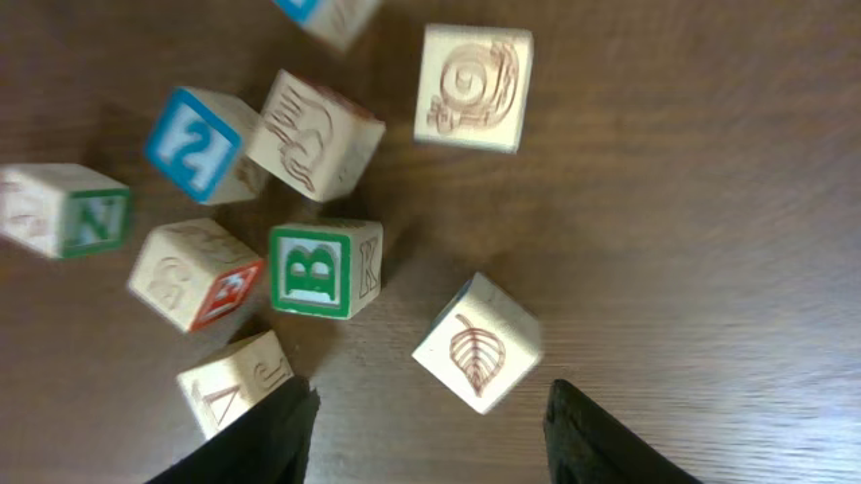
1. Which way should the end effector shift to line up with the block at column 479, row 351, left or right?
It's right for the block at column 479, row 351.
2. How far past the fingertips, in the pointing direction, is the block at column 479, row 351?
3.9 centimeters ahead.
